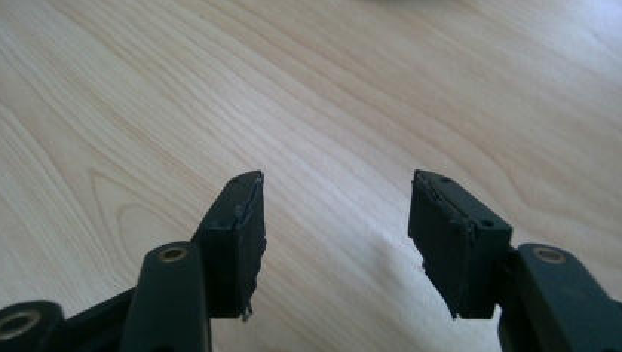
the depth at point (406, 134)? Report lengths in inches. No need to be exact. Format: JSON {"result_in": 6}
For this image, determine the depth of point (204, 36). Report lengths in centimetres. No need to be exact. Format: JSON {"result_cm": 20}
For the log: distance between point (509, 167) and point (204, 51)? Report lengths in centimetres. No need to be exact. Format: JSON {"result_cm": 18}
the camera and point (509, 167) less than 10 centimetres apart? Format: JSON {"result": false}
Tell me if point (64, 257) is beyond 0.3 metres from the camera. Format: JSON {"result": false}
